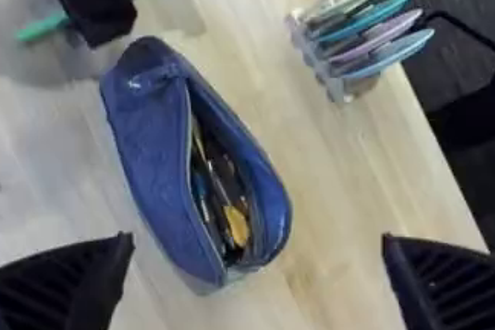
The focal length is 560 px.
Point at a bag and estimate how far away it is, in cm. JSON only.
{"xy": [207, 185], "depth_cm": 52.4}
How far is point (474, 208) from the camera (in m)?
2.095
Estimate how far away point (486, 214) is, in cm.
212.0
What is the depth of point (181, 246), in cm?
50.0
